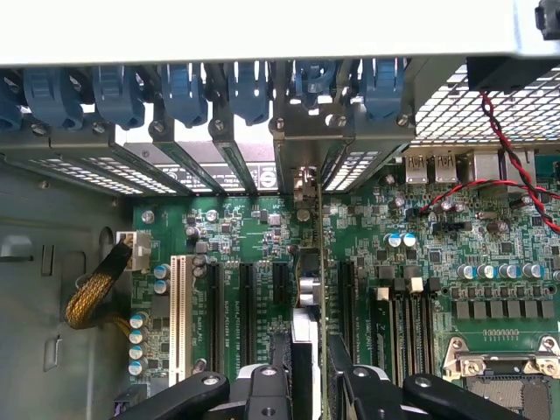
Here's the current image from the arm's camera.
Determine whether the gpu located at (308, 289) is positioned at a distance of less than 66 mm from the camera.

nope

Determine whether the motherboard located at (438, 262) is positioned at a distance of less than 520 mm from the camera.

yep

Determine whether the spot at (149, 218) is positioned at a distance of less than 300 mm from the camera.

yep

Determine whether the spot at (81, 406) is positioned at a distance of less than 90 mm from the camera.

nope

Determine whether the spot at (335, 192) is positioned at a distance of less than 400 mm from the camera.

yep

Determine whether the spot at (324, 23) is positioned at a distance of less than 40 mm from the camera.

nope

